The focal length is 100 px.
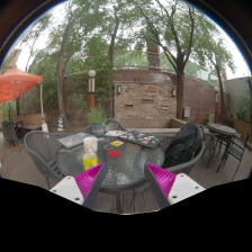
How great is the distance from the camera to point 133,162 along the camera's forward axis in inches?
20.32

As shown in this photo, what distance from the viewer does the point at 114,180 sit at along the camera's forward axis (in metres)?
0.371

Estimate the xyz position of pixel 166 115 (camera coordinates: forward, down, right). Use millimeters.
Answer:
(3846, -423, 1684)

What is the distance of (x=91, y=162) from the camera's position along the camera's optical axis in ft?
1.138

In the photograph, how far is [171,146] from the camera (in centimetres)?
78.4

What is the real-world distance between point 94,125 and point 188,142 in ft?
2.678

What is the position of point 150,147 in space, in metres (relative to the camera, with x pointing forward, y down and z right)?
(0.664, 0.158, 0.165)

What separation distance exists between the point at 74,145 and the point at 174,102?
13.407 feet

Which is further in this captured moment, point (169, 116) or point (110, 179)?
point (169, 116)

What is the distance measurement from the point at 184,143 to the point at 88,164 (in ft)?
2.213

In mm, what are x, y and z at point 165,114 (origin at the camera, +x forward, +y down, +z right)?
(3830, -466, 1626)

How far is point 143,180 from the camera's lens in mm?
375

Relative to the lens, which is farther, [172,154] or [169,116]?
[169,116]

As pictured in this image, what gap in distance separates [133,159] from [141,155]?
6.4 centimetres

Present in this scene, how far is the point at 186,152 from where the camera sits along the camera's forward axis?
0.569 metres

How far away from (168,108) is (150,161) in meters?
3.732

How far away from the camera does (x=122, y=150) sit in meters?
0.663

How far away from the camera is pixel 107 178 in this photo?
38.3cm

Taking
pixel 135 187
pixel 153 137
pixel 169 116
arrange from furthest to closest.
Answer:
pixel 169 116 > pixel 153 137 > pixel 135 187

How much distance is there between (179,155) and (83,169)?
62.3 centimetres

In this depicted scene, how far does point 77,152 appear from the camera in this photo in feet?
1.919

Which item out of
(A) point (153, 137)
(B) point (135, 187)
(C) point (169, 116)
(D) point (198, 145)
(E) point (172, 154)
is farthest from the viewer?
(C) point (169, 116)

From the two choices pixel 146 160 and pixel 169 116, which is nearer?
pixel 146 160
